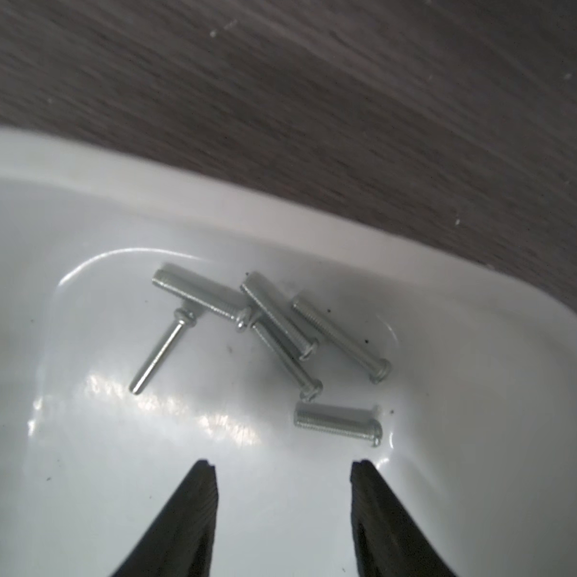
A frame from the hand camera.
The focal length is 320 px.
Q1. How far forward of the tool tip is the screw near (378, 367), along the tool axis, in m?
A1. About 0.036 m.

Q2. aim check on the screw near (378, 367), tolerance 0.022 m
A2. No.

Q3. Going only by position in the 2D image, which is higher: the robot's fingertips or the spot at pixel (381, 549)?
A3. The robot's fingertips.

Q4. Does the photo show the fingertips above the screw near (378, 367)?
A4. No.

